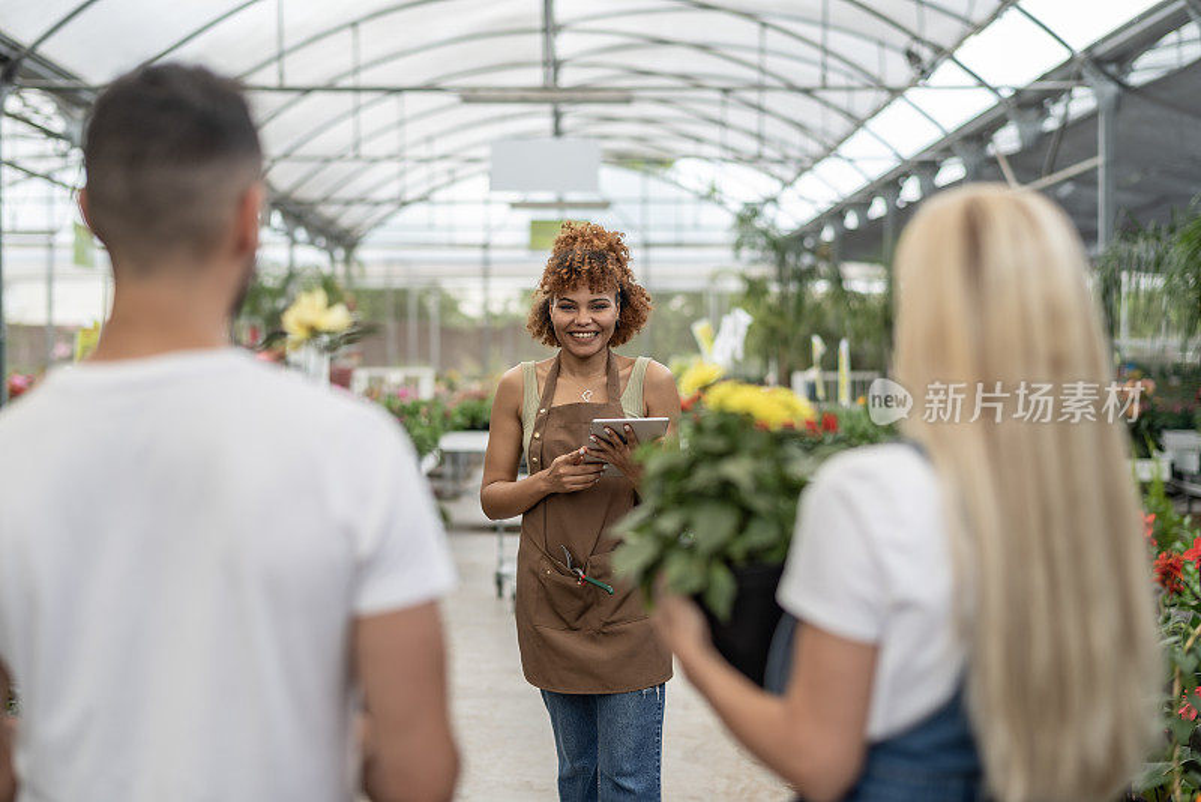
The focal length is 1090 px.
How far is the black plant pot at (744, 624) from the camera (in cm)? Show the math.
Endpoints: (759, 563), (759, 686)
True span: about 13.2 cm
Apparent span = 686 - 563 = 123 px
Distance from the camera = focal length * true span / apparent span = 1090 * 13.2 / 123 = 117.0 cm
